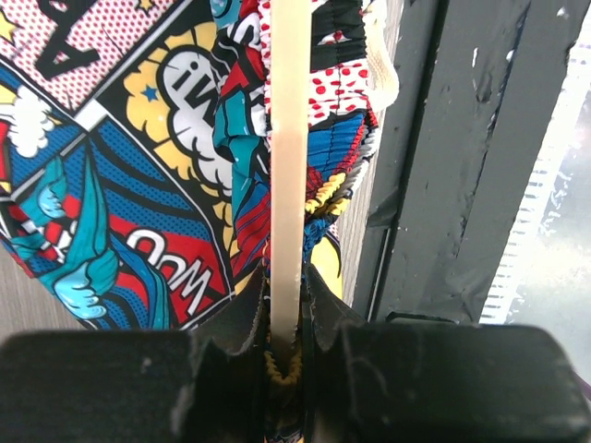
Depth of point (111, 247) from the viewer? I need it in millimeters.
279 millimetres

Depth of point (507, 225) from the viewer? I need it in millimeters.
320 millimetres

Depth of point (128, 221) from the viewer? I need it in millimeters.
275 millimetres

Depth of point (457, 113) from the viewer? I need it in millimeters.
291 millimetres

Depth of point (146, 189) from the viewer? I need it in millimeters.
271 millimetres

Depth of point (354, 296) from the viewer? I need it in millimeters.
348 millimetres

